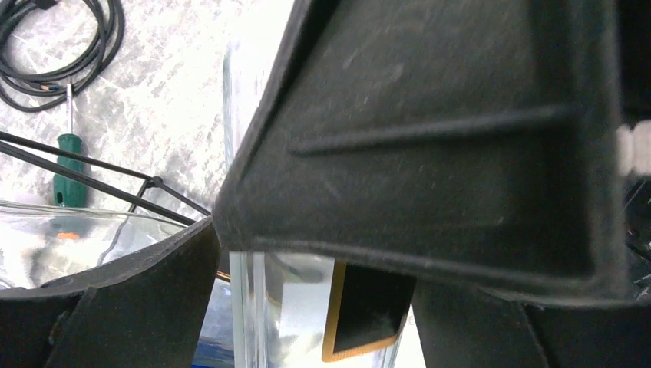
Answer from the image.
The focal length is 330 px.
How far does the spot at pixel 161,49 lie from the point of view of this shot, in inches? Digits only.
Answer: 15.0
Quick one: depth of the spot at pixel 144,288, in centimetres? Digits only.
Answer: 8.5
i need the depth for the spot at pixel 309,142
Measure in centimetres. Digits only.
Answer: 6.4
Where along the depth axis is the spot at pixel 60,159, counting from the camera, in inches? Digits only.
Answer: 13.5
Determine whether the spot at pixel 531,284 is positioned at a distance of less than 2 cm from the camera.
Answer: No
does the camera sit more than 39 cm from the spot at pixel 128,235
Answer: No
